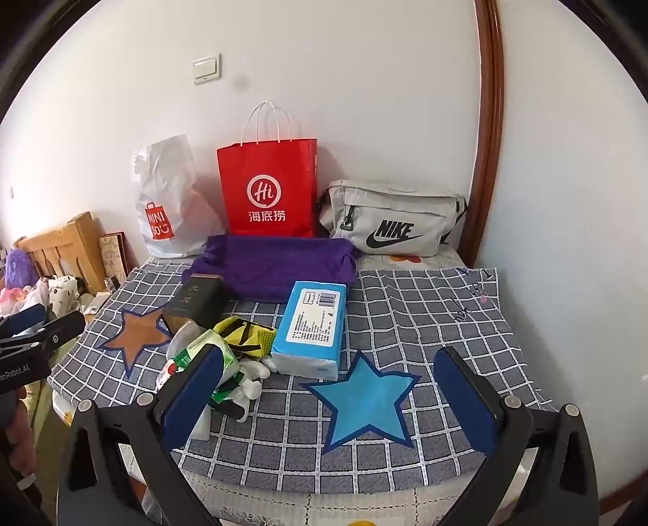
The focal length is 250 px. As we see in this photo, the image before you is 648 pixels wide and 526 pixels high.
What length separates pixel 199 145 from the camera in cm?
58.9

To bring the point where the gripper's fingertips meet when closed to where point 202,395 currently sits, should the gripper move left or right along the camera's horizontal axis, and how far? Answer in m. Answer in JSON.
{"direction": "left", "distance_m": 0.051}

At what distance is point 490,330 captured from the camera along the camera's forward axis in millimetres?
398

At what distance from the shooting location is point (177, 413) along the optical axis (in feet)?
0.203

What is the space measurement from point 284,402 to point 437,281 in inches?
16.49

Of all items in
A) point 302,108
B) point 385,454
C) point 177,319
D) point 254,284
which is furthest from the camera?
point 302,108

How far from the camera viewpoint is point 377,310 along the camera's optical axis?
456 millimetres

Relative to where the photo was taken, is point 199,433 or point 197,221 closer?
point 199,433

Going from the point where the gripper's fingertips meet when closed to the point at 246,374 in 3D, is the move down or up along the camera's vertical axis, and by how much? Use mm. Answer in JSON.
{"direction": "down", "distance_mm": 95}

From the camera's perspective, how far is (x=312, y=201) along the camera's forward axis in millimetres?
594

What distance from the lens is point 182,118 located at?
0.535 metres

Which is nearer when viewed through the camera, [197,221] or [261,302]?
[261,302]

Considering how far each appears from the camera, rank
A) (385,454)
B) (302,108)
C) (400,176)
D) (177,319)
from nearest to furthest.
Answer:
1. (385,454)
2. (177,319)
3. (302,108)
4. (400,176)

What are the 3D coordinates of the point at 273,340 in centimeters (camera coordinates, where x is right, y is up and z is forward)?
(-8.4, -9.8, 36.2)

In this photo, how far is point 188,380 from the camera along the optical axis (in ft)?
0.243

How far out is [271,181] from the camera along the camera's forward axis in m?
0.548

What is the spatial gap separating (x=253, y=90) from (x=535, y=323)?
0.927 metres

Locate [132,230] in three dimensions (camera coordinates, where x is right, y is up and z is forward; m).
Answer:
(-0.760, 0.176, 0.732)

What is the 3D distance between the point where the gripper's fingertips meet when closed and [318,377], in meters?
0.234

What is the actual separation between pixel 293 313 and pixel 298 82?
0.581m

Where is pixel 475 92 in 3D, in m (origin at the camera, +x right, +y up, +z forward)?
(0.429, 0.540, 0.488)

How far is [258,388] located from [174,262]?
1.553 feet

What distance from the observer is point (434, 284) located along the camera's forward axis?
1.733 ft

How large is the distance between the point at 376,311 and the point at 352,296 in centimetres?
6.2

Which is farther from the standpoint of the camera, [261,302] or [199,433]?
[261,302]

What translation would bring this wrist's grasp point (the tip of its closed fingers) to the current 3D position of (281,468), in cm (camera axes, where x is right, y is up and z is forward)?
(-5.7, -18.9, 9.5)

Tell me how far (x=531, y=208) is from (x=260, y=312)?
0.659 meters
